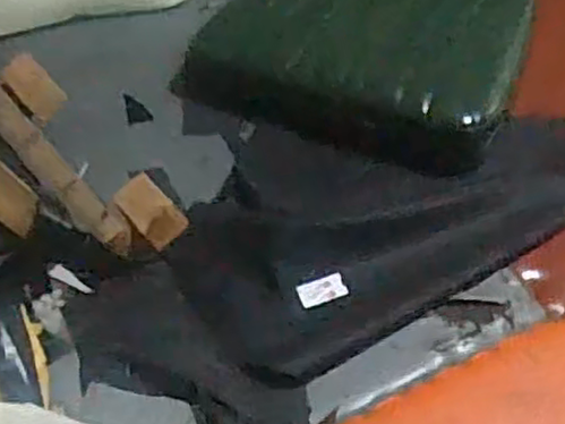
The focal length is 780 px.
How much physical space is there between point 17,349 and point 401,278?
1.560 feet

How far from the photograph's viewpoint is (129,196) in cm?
90.9

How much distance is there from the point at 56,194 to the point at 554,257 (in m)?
0.626

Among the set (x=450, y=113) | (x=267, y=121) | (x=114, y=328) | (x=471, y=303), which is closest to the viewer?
(x=114, y=328)

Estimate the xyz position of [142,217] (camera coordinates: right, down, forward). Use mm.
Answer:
(-161, 6, 895)

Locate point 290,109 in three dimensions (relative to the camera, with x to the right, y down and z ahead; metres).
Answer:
(0.012, -0.156, 1.184)

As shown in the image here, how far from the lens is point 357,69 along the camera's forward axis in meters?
1.151

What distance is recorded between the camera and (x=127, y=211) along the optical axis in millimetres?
898

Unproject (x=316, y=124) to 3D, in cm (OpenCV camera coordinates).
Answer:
(5.1, -13.1, 116.2)

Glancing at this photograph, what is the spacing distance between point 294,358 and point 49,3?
83.9 cm

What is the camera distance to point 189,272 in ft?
3.181

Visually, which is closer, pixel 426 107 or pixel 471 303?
pixel 471 303

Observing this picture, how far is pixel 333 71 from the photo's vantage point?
1.166 meters

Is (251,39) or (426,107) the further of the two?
(251,39)

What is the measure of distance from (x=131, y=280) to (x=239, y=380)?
0.758ft

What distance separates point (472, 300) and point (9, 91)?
2.339ft

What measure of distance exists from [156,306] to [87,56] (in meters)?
0.603

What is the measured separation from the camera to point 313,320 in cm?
95.6

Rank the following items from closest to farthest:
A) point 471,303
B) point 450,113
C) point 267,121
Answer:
point 471,303 < point 450,113 < point 267,121

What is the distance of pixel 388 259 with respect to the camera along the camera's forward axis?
1.017 m

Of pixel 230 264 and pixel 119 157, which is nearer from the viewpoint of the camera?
pixel 230 264

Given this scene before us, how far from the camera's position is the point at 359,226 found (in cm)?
104.9

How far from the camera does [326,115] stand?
1.155 metres
